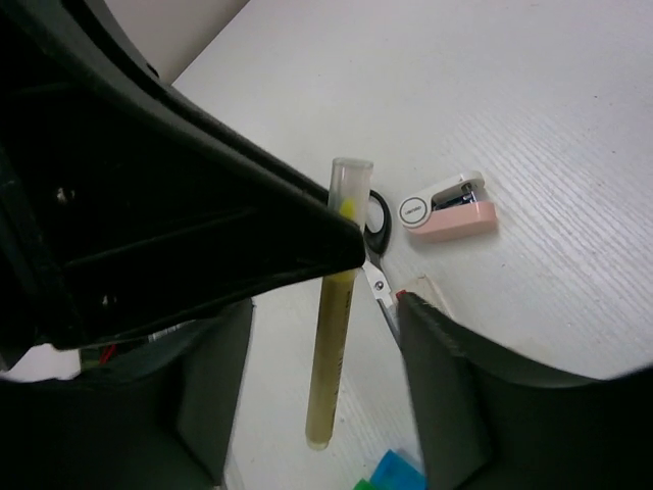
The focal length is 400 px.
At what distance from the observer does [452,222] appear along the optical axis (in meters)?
0.28

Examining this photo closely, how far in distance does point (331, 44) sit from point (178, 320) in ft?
1.35

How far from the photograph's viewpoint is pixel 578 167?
272 millimetres

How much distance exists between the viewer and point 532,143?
294 millimetres

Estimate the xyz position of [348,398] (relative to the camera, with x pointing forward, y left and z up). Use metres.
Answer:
(0.304, -0.019, -0.118)

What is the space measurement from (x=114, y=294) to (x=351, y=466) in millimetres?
243

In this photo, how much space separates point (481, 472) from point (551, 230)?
0.24m

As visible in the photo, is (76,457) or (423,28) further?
(423,28)

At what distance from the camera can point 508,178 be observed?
29.5 centimetres

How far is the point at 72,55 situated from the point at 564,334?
277 mm

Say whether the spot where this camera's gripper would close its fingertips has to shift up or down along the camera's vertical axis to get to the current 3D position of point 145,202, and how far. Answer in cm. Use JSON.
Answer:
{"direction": "up", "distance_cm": 3.1}

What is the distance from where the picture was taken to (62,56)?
82 mm

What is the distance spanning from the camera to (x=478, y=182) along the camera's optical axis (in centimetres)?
28.8

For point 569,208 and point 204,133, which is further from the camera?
point 569,208

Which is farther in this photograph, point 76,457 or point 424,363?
point 424,363

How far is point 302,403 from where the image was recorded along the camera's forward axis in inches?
12.71

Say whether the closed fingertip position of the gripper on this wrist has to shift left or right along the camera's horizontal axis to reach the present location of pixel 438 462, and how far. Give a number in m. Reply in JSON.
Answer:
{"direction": "right", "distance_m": 0.027}

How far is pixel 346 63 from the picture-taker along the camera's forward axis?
421 mm

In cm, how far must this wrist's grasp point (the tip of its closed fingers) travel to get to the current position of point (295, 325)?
20.9

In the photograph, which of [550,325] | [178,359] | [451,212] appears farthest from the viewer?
[451,212]

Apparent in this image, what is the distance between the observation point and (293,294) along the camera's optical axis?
36.1cm

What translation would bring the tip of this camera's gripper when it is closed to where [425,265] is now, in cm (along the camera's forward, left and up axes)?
(15.8, -7.8, 0.4)

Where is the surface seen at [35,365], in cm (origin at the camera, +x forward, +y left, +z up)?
(54.2, 39.3, -16.7)

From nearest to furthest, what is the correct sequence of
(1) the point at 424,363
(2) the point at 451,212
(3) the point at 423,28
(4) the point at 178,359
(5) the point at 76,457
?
(5) the point at 76,457, (4) the point at 178,359, (1) the point at 424,363, (2) the point at 451,212, (3) the point at 423,28

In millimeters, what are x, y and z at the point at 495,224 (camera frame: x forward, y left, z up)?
(278, -119, 13)

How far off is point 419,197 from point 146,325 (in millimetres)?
231

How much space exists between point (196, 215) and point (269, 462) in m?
0.28
